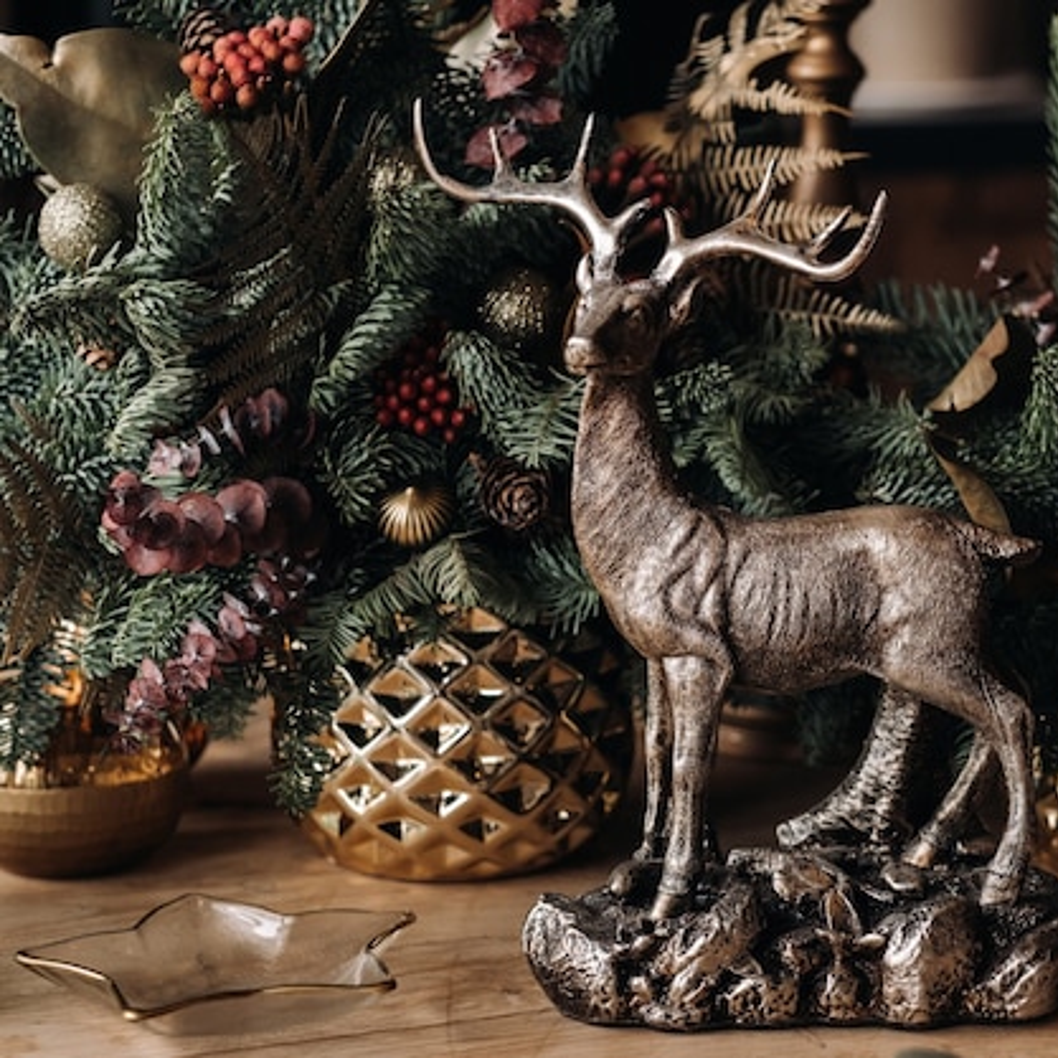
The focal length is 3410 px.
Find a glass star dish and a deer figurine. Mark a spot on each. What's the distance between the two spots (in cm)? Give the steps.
Glass star dish: at (224, 967), depth ≈ 121.9 cm
Deer figurine: at (749, 564), depth ≈ 116.6 cm
Gap in the image plane ≈ 23.8 cm
Depth gap = 121.9 − 116.6 = 5.3 cm
Total distance = √(gap in the image plane² + depth gap²) = √(23.8² + 5.3²) = 24.4 cm
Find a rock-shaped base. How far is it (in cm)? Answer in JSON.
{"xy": [813, 945], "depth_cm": 117.0}
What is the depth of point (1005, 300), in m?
1.390
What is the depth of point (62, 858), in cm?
131.6
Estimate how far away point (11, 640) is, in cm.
124.5
